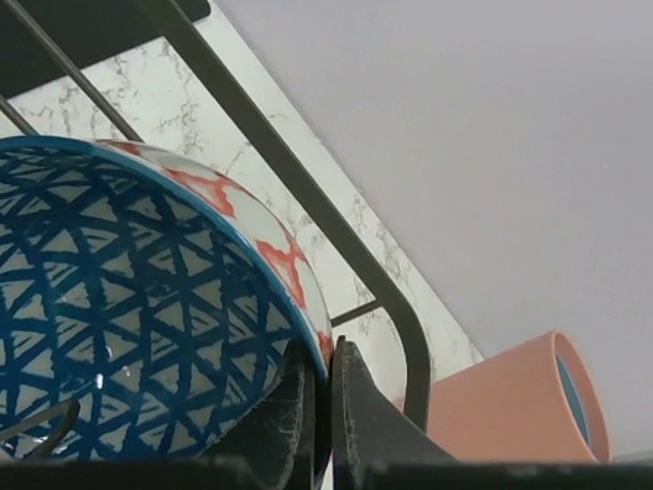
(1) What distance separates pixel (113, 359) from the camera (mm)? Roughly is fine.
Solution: 181 mm
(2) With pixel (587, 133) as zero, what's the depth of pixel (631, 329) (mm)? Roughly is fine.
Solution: 101 mm
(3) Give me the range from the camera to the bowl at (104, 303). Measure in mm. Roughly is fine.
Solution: 179 mm
